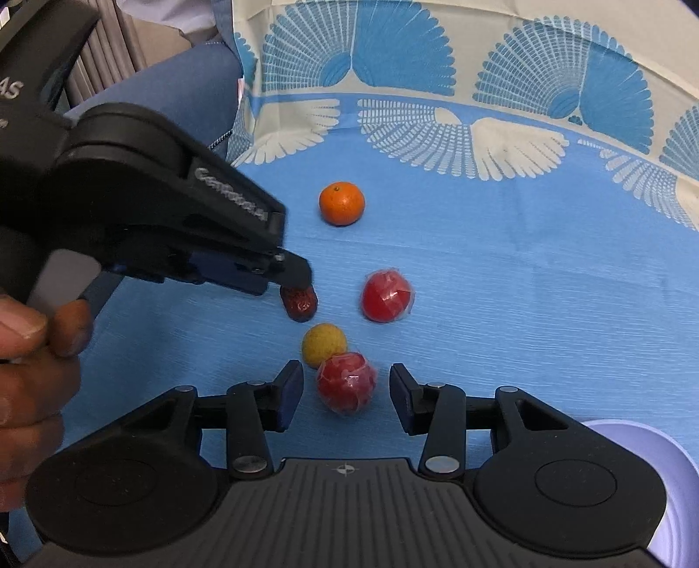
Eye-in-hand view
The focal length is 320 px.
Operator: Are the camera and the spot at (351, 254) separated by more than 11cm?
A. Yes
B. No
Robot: A.
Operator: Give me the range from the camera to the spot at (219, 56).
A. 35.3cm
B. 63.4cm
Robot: A.
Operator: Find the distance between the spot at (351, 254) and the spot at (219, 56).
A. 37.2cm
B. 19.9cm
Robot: A.
